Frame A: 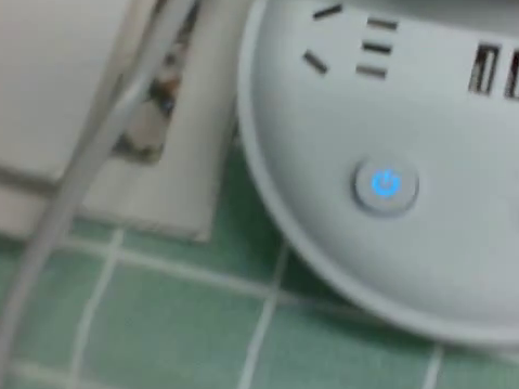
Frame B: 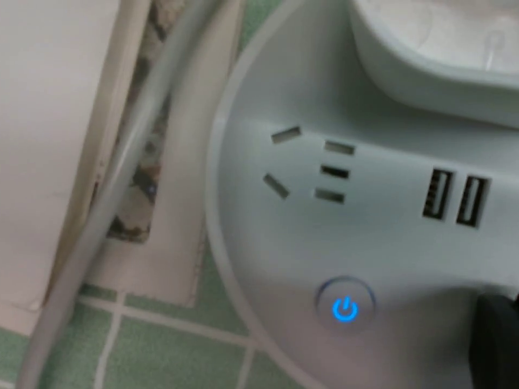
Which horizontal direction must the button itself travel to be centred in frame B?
left
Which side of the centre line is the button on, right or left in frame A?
right
